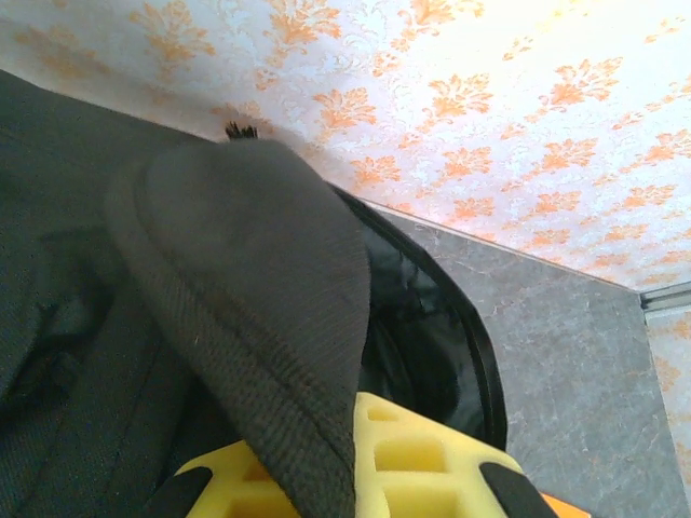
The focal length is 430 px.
**Question:** Is point column 603, row 154 more distant from the camera than 30 centimeters?
a. Yes b. No
**Answer:** a.

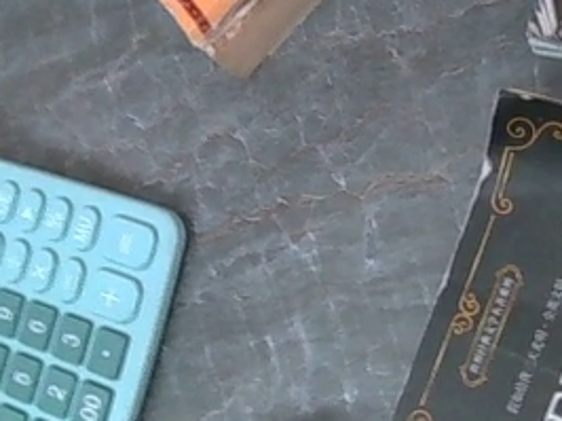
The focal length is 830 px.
**Question:** Is point column 400, row 144 more distant from the camera than 50 centimeters?
a. No b. Yes
**Answer:** a.

